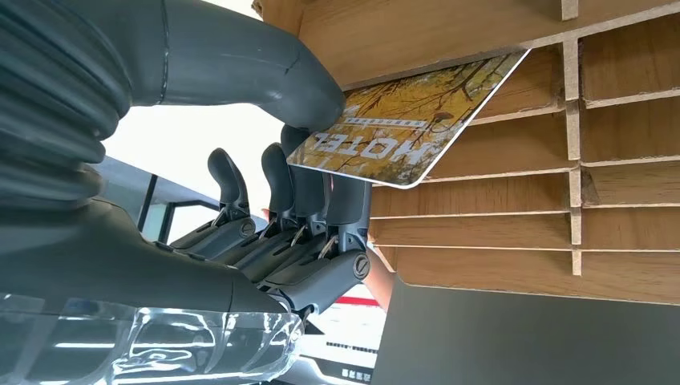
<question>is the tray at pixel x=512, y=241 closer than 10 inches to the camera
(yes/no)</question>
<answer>Yes.</answer>
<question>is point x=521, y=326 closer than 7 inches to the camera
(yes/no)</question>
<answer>No.</answer>
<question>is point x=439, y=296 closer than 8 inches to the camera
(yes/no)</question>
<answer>No.</answer>
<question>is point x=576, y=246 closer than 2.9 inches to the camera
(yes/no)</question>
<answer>No.</answer>
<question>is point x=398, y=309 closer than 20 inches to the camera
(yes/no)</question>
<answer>Yes.</answer>
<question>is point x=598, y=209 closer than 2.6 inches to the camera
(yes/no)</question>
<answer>No.</answer>
